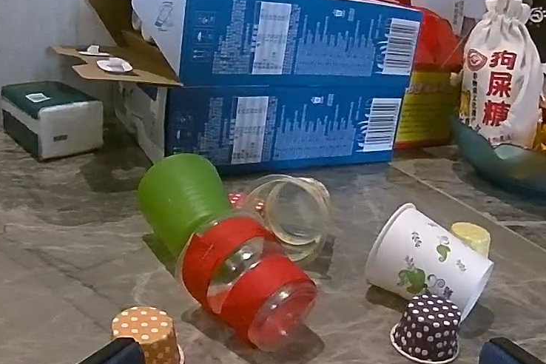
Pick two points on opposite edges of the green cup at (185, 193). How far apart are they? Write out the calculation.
Actual span: about 7.0 cm
Edge pixels: (149, 224), (216, 168)
Span in the image = sqrt((216 - 149)^2 + (224 - 168)^2) = 87 px
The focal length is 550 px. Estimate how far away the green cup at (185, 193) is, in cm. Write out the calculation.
Distance from the camera = focal length * actual span / span in the image = 550 * 7.0 / 87 = 44.3 cm
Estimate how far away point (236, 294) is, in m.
0.329
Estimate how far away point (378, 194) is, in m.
0.616
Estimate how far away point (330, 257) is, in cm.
46.8
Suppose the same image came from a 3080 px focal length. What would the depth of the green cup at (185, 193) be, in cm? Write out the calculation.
Distance from the camera = focal length * actual span / span in the image = 3080 * 7.0 / 87 = 247.8 cm
